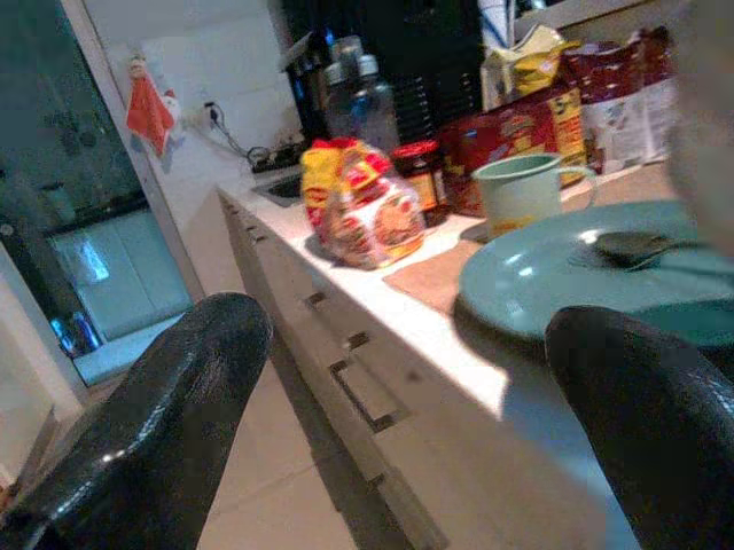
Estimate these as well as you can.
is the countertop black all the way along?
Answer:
No, the countertop is white or light coloured.
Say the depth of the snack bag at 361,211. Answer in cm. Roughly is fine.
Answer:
about 51cm
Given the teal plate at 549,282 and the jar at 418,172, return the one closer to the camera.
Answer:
the teal plate
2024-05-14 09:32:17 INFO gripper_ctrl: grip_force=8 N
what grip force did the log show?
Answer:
8 N
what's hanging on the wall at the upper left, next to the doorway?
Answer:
It's a reddish-orange cloth, like a hand towel.
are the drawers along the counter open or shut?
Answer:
shut
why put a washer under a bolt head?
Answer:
It spreads the clamping load and protects the surface underneath.
